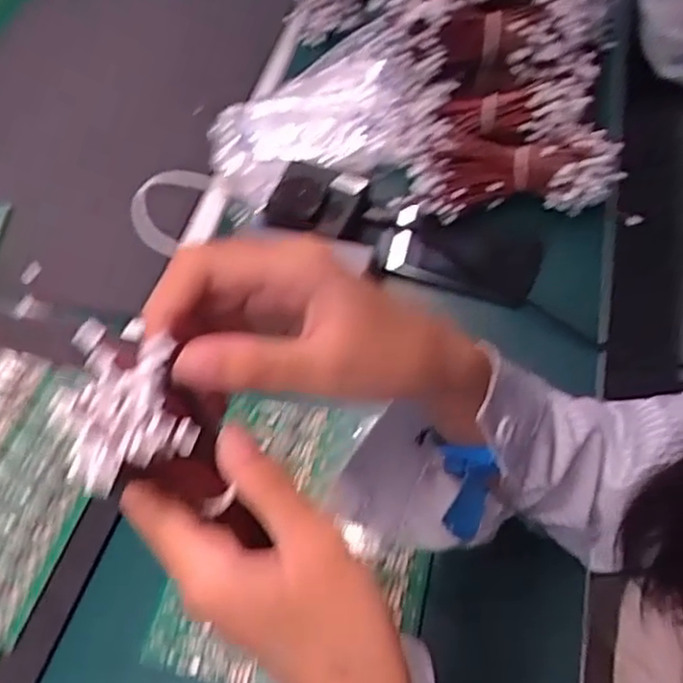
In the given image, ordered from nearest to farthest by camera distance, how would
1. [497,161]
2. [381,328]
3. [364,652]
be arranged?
[364,652] → [381,328] → [497,161]

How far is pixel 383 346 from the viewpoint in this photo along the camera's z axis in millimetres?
267

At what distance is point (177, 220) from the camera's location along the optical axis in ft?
2.100

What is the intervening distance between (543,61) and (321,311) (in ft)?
1.538

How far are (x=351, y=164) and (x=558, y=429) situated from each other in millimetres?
383

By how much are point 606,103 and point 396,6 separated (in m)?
0.256

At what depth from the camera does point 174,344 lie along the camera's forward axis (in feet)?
0.808

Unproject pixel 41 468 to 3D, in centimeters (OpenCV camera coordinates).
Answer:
(-21.9, 9.3, 52.4)

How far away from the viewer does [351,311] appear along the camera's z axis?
0.262 meters

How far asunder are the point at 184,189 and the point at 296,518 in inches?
17.10

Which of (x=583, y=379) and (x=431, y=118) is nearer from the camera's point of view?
(x=583, y=379)

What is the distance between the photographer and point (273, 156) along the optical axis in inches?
26.83

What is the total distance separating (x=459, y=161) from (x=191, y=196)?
0.763 ft

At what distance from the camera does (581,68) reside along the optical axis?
0.619 m

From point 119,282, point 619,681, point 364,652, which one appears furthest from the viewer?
point 119,282

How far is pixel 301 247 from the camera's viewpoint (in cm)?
26.0

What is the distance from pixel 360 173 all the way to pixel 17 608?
44.8cm

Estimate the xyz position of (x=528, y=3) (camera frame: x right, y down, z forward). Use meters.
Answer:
(0.166, -0.299, 0.634)

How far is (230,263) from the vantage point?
0.824ft

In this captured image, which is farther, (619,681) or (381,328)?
(619,681)

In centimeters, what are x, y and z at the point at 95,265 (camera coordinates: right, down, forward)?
(-37.1, -11.5, 108.1)

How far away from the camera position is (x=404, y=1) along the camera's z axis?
2.182 ft
